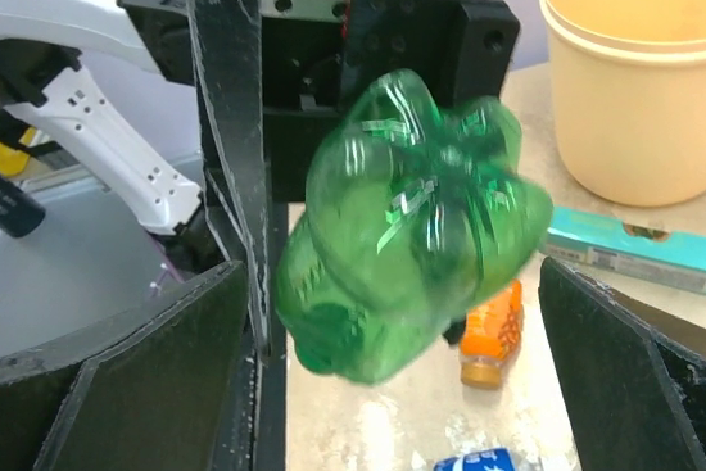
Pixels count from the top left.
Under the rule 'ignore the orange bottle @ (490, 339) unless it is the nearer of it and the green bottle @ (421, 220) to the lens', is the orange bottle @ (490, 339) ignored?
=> yes
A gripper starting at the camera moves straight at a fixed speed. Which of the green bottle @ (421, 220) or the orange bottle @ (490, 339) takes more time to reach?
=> the orange bottle
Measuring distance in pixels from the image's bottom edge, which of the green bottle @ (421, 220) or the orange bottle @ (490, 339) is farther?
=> the green bottle
